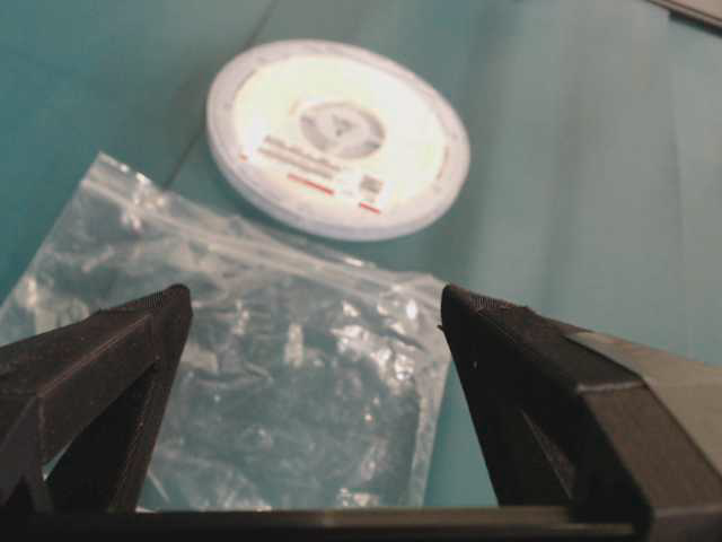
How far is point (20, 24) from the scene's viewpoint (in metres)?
0.462

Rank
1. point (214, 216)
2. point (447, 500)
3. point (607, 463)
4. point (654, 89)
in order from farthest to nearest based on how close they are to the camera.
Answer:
point (654, 89) → point (214, 216) → point (447, 500) → point (607, 463)

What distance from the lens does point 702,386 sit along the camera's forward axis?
0.289 feet

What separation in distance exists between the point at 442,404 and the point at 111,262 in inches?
7.24

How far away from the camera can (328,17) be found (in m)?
0.537

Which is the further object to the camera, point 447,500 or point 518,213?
point 518,213

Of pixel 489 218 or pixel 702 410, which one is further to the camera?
pixel 489 218

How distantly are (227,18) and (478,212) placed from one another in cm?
22.9

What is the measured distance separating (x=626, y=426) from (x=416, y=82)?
0.449 meters

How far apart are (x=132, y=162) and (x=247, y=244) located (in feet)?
0.284

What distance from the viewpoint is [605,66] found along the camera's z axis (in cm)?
57.9

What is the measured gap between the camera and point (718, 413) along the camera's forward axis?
8.3cm

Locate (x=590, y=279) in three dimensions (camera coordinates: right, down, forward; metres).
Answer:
(0.148, 0.008, 0.437)

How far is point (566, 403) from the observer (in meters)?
0.090

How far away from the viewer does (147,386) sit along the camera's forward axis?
131 millimetres

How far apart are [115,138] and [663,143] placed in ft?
1.277

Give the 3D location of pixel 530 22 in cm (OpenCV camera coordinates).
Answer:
(15.2, -20.3, 59.5)

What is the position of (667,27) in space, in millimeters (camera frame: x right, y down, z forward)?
(286, -214, 639)

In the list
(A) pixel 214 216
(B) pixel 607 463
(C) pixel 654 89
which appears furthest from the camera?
(C) pixel 654 89

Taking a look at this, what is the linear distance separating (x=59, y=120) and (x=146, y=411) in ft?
1.113

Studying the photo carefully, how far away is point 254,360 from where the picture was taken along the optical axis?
35.3cm

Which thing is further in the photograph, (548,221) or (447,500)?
(548,221)

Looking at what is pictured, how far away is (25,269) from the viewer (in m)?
0.358
